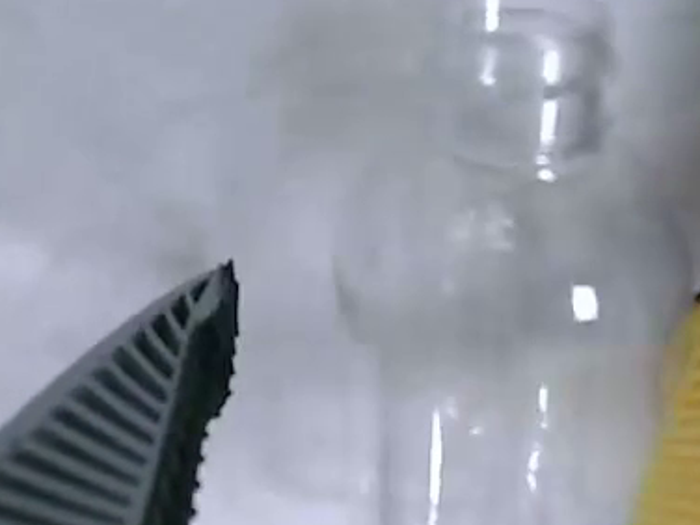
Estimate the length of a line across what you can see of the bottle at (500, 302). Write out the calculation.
Real size ≈ 5.2 cm
Edges: (346, 320), (688, 281)
Size in pixels = √((688 − 346)² + (320 − 281)²) = 344 px
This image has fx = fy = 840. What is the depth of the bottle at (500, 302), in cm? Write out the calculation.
Distance from the camera = focal length × real size ÷ size in pixels = 840 × 5.2 ÷ 344 = 12.7 cm
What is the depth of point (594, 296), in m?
0.126
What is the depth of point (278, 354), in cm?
13.6
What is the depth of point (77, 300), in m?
0.129
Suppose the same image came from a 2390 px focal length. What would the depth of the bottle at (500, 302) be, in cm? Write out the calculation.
Distance from the camera = focal length × real size ÷ size in pixels = 2390 × 5.2 ÷ 344 = 36.1 cm
